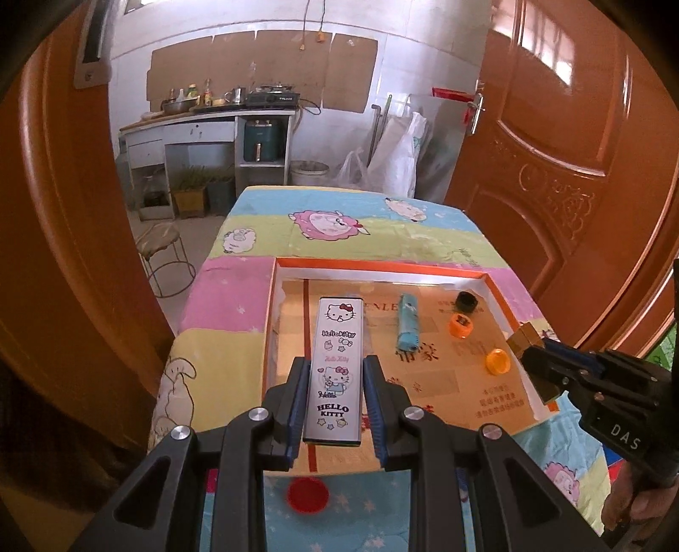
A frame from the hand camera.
Q: From this vantage point, how far off is the orange-rimmed tray seen at x=382, y=266?
A: Its depth is about 12.3 in.
Q: From this vantage point, how far off is the long white Hello Kitty box seen at x=338, y=365?
A: Its depth is about 4.6 in.
Q: From this vantage point, how far off is the red cap seen at x=308, y=495?
A: Its depth is about 5.8 in.
Q: From this vantage point, how far off is the metal stool seen at x=159, y=238?
A: Its depth is about 37.7 in.
Q: From this vantage point, how far off is point x=361, y=264?
A: Its depth is about 12.2 in.
Q: From this vantage point, how far off is point x=438, y=252?
A: Its depth is about 16.4 in.
Q: Is point x=443, y=226 farther from the camera than point x=382, y=364, or is it the other way around?
A: Point x=443, y=226 is farther.
